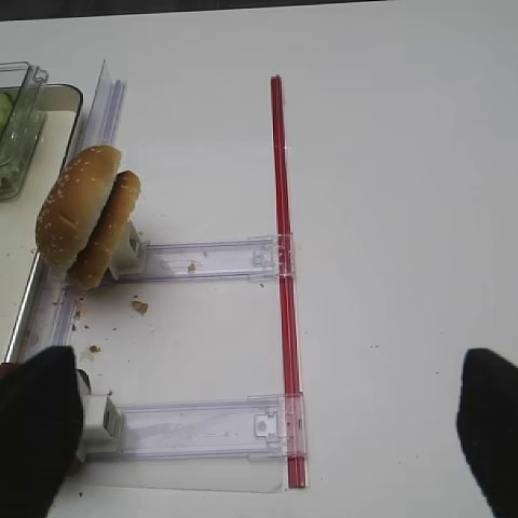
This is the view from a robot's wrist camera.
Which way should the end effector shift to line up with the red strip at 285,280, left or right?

Right!

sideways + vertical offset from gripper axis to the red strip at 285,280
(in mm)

The gripper should go 12 mm to the right and 91 mm down.

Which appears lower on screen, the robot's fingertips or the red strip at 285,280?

The robot's fingertips are lower in the shot.

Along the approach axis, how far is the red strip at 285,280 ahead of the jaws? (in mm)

245 mm or so.

